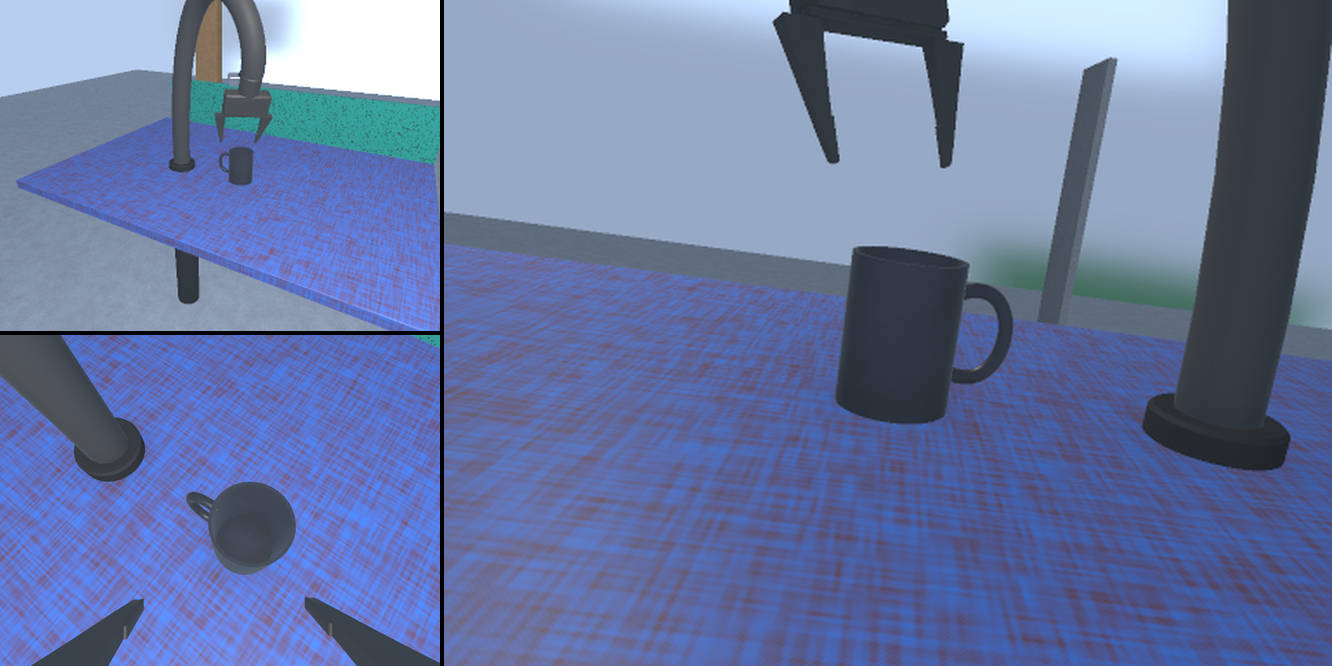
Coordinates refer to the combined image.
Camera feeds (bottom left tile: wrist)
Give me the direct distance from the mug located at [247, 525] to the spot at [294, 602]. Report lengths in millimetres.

About 102mm.

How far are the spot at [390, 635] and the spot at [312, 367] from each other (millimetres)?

About 376mm.

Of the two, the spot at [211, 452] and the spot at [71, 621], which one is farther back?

The spot at [211, 452].

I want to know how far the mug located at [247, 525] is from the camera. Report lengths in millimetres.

About 315mm.

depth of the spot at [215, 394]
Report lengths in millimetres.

About 387mm.

